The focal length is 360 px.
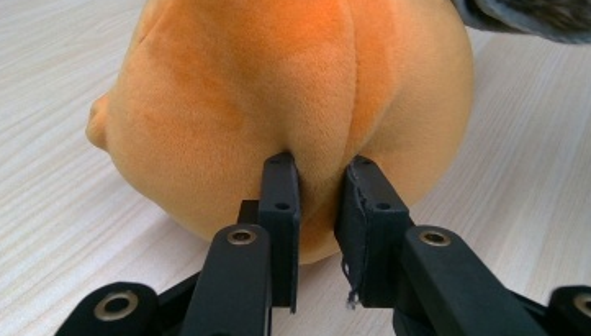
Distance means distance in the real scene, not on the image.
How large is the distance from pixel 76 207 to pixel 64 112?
7.7 cm

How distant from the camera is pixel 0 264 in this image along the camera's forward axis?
15.3 centimetres

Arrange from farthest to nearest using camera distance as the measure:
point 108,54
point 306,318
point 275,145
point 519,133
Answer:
point 108,54
point 519,133
point 306,318
point 275,145

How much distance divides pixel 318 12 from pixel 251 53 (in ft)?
0.063

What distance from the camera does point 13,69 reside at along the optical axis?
240 mm

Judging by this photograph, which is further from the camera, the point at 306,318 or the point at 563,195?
the point at 563,195

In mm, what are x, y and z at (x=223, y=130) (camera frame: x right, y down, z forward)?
(-20, -10, 96)

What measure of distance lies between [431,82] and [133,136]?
0.089m

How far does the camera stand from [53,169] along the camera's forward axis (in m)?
0.187

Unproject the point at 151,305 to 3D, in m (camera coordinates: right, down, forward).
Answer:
(-0.024, 0.022, 0.057)

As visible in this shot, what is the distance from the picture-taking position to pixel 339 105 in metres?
0.090

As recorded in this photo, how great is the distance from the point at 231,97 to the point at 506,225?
0.513ft

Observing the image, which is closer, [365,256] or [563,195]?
[365,256]

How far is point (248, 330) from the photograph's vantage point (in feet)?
0.164

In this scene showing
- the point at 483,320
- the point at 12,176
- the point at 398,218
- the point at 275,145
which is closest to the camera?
the point at 483,320

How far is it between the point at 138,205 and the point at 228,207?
0.310 feet

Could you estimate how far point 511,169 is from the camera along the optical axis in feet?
0.664

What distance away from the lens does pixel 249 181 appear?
0.099 meters

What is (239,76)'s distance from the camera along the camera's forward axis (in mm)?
90

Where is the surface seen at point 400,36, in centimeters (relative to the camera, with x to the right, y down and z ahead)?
(2.8, -3.5, 9.6)

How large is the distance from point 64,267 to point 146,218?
0.039 metres

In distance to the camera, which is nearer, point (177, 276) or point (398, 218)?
point (398, 218)

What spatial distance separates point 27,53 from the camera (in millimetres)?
254
